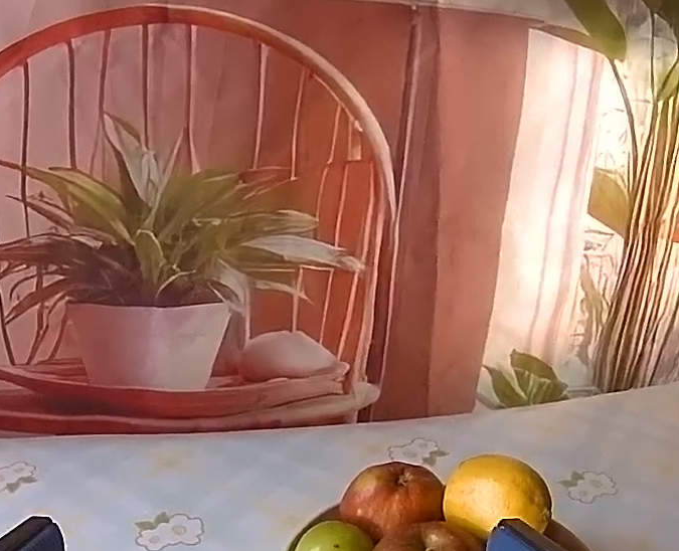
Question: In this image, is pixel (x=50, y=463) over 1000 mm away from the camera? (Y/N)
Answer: N.

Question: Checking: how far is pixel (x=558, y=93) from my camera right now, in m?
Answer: 0.658 m.

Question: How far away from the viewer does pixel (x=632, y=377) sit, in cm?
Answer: 80.6 cm.

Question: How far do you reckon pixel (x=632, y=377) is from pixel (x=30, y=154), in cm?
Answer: 66.3 cm.

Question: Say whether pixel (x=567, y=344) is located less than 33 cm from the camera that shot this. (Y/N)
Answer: N.

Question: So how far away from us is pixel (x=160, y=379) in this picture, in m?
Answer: 0.661 m.

